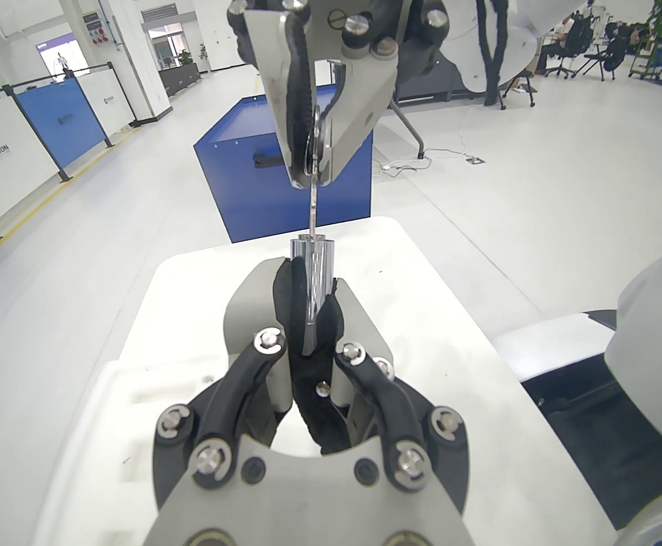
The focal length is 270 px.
The lock at (314, 258) is at a depth of 0.11 meters.
Looking through the camera, point (155, 67) is about 4.74 meters away.
In camera coordinates, point (82, 362) has a depth of 1.11 meters.
Point (489, 349) sits 0.39 meters from the camera.
